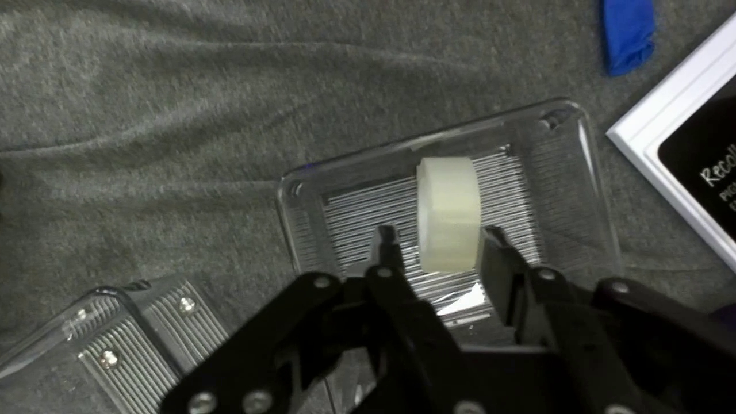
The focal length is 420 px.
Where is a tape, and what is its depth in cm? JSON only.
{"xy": [449, 213], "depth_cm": 17.5}
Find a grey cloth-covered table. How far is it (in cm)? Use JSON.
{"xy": [172, 103], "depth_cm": 22.5}
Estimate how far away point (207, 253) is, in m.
0.231
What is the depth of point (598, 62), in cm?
22.0
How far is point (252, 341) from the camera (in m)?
0.096
